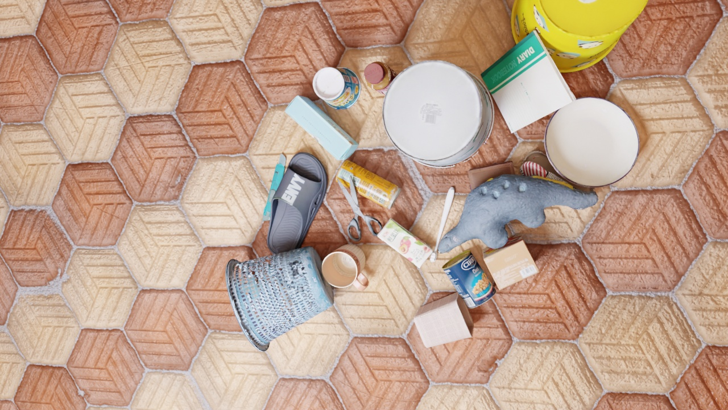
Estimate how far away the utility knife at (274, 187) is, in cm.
127.7
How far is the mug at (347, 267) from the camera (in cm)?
121.4
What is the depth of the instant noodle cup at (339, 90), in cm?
116.6
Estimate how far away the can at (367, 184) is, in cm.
120.4
